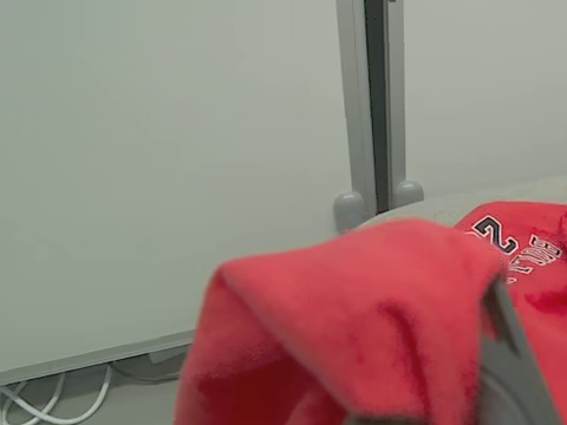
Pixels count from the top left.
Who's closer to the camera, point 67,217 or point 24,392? point 67,217
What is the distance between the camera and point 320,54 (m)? approximately 0.661m
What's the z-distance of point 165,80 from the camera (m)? approximately 0.658m
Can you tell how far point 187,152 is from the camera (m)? approximately 0.696m
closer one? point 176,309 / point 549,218 point 549,218
